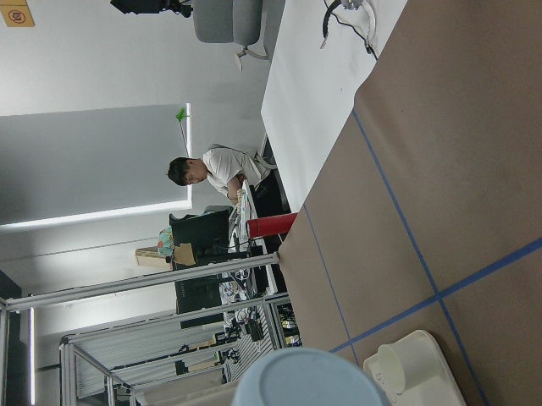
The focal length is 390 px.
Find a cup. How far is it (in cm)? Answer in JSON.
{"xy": [409, 361], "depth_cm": 61.2}
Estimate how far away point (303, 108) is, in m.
1.313
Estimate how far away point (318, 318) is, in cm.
115.8
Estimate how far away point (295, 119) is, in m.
1.402
